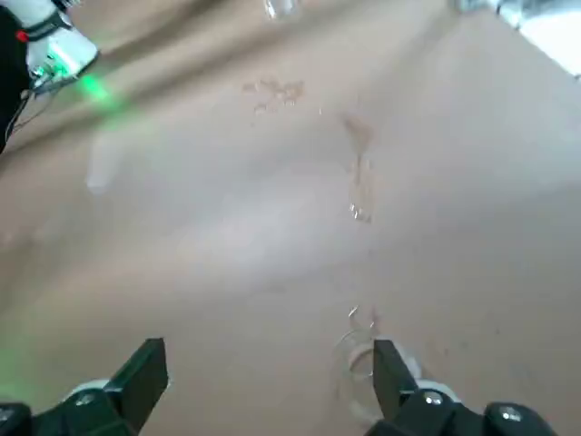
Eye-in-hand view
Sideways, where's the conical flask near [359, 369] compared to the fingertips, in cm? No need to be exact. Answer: Roughly 8 cm to the right for the conical flask near [359, 369].
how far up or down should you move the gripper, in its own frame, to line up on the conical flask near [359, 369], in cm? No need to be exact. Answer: For the arm to point straight at the conical flask near [359, 369], its up/down shift in the end effector's frame is 13 cm down.
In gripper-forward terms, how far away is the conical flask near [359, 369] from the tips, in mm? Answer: Roughly 212 mm ahead of the tips.
